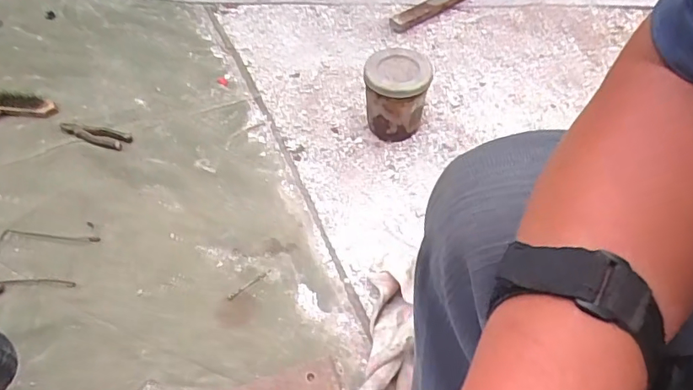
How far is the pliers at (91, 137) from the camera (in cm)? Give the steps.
Opposite edges: (60, 124), (132, 142)
Real span across the view ~ 14.9 cm
Span in pixels = sqrt((132 - 60)**2 + (142 - 124)**2) = 74 px
Focal length ~ 510 px
Depth = focal length * real span / span in pixels = 510 * 14.9 / 74 = 102.7 cm
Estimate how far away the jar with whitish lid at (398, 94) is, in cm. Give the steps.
Opposite edges: (398, 47), (398, 141)
Real span across the view ~ 18.6 cm
Span in pixels = 141 - 47 = 94 px
Depth = focal length * real span / span in pixels = 510 * 18.6 / 94 = 100.9 cm
